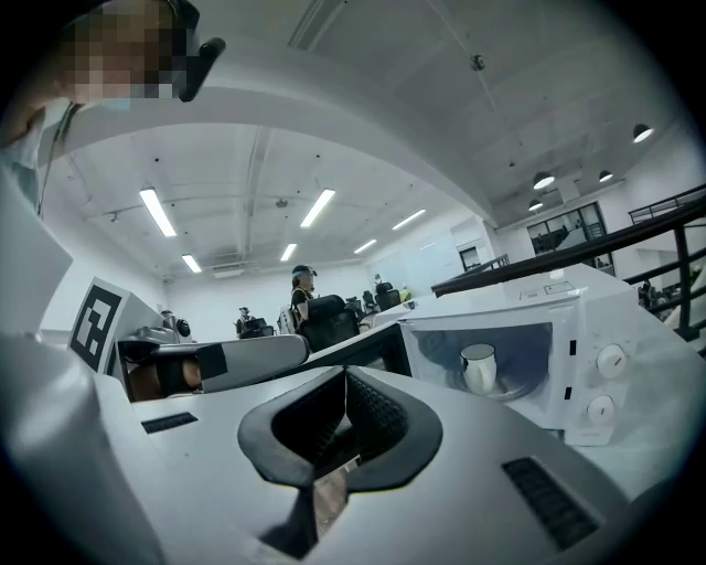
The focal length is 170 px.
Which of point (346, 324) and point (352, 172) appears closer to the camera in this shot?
point (346, 324)

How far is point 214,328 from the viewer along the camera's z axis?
4.033m

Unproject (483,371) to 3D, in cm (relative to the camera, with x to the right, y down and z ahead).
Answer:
(25.3, 17.2, 25.0)

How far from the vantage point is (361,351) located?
0.308m

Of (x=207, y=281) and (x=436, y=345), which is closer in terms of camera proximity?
(x=436, y=345)

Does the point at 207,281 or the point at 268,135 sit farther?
the point at 207,281

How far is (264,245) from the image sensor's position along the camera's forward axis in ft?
15.784

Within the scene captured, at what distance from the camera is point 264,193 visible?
292.4 cm

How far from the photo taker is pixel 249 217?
3.228 metres

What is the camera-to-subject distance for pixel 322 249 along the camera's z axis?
5770 mm

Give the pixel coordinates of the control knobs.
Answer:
(610,361)

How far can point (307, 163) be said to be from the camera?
102.52 inches

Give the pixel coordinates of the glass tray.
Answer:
(520, 387)

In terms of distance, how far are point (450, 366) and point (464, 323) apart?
0.822 ft

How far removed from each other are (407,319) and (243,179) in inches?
127.68

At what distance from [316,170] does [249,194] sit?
132.9cm

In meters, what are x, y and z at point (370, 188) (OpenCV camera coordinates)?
(0.434, -2.353, 3.826)

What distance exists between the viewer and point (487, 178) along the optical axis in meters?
3.071

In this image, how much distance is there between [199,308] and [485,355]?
6123 mm
